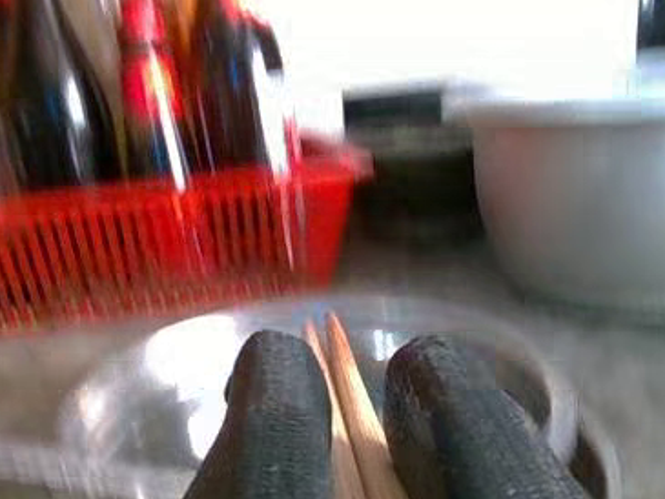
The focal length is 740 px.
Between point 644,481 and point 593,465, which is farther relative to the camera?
point 644,481

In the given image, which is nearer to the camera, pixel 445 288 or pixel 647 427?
pixel 647 427

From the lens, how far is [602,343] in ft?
1.236

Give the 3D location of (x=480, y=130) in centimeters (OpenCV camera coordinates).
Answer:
(8.2, -6.6, 42.3)

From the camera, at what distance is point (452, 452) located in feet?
0.236

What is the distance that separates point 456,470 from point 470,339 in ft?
0.646

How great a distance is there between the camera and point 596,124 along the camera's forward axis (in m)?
0.358

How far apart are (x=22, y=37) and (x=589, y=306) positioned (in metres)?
0.378

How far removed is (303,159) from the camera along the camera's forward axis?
1.687 feet

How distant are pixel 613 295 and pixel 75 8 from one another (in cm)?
37.6

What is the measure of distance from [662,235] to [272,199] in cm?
21.4

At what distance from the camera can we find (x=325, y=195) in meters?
0.453

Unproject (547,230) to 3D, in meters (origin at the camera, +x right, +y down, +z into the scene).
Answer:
(0.115, -0.010, 0.404)

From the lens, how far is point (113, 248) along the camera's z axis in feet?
1.455

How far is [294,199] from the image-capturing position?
1.475 feet

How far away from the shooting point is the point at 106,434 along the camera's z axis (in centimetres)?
23.6

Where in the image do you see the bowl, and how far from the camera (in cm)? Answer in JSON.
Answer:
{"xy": [186, 383], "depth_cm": 26.8}
